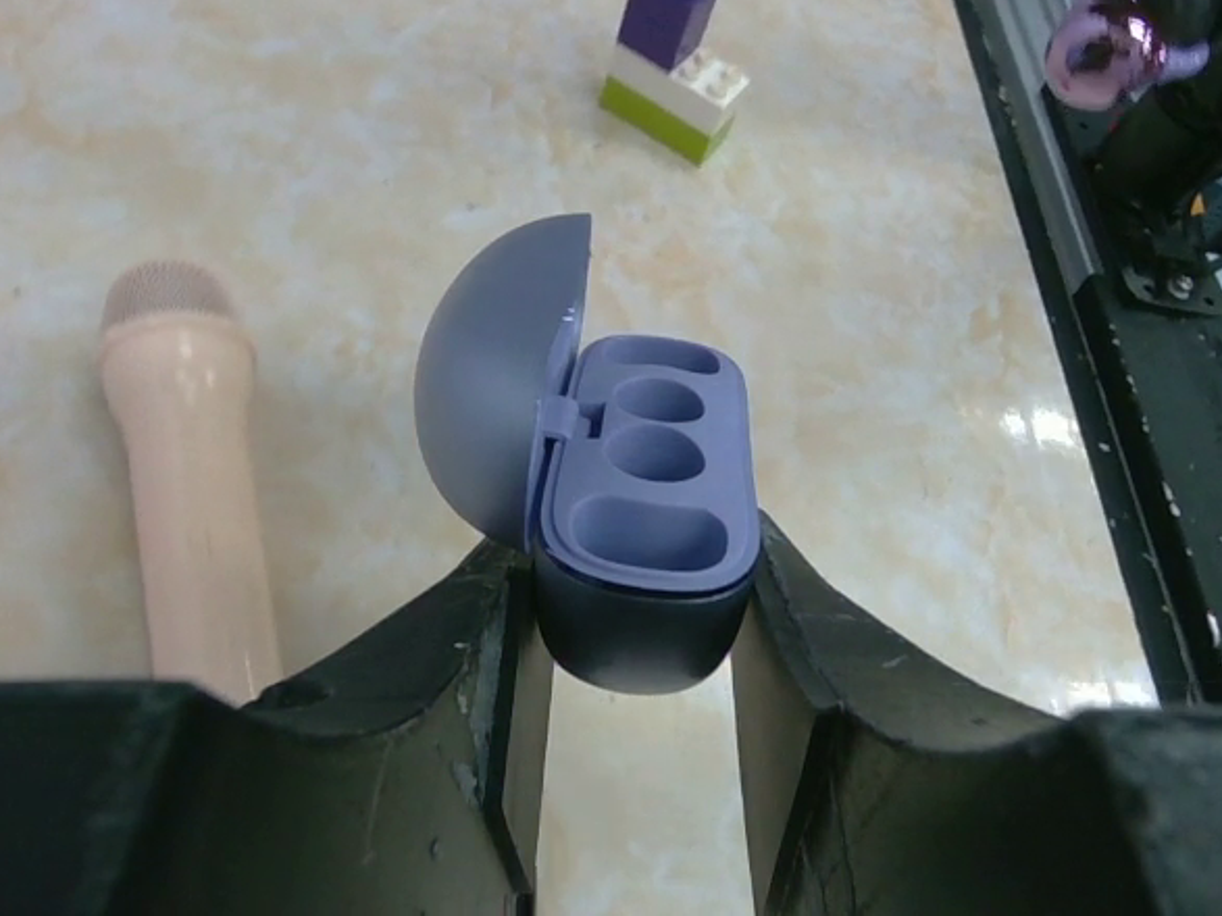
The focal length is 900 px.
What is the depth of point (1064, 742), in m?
0.040
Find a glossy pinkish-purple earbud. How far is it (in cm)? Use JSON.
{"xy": [1112, 57], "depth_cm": 15.4}
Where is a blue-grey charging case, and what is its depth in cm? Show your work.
Position in the image: (583, 446)
Edge pixels: (472, 261), (734, 640)
Size in the image = √((734 - 472)² + (640 - 261)²) = 461 px
Real size ≈ 6.0 cm
Depth = focal length · real size / size in the image = 900 · 6.0 / 461 = 11.7 cm
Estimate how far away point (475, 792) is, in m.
0.087
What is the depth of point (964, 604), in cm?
36.2
